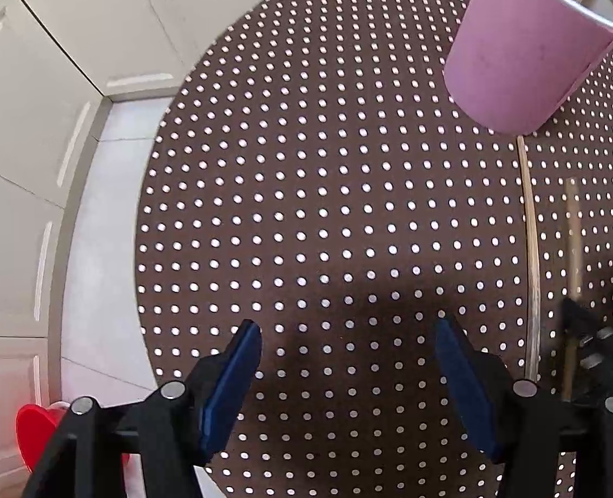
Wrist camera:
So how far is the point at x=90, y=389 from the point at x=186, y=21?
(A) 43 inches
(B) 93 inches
A
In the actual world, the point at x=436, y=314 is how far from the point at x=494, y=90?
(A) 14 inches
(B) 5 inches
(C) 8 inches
B
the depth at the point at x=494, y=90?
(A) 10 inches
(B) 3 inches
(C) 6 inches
C
